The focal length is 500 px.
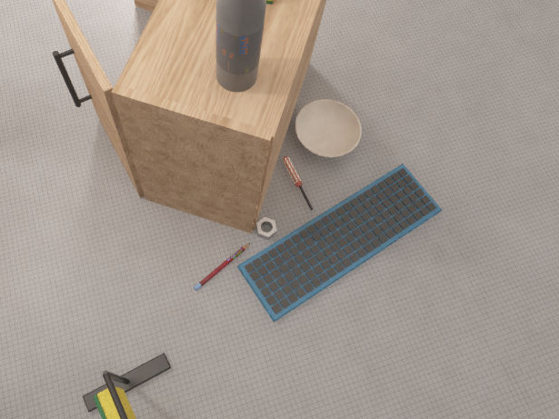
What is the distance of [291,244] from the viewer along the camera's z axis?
1020mm

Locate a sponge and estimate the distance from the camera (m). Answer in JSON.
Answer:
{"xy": [111, 410], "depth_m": 0.708}

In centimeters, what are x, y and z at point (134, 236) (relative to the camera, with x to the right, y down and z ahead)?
(-29.6, 5.6, 100.3)

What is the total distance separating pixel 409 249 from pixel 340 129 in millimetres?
307

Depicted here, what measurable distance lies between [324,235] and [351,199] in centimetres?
10.4

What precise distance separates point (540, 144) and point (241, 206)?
0.739 m

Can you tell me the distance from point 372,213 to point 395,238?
0.070 m

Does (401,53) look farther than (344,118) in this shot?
Yes

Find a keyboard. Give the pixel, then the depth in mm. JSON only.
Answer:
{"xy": [337, 241], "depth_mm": 1035}

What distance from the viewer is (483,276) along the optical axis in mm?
1062

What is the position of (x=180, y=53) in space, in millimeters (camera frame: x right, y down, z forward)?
(-145, -229, 721)

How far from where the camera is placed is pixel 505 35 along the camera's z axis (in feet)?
4.324

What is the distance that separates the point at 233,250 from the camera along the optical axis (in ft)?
3.339

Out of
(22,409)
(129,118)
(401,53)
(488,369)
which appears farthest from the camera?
(401,53)

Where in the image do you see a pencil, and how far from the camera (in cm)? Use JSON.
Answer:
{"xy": [220, 267], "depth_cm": 99.2}

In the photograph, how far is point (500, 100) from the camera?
4.062ft

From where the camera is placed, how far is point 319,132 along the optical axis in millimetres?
1142

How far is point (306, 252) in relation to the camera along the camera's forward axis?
1.018 meters

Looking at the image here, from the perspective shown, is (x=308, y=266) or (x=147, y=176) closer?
(x=147, y=176)

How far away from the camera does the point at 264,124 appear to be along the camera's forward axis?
693 mm

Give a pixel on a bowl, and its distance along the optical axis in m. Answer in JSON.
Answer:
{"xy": [328, 128], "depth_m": 1.149}
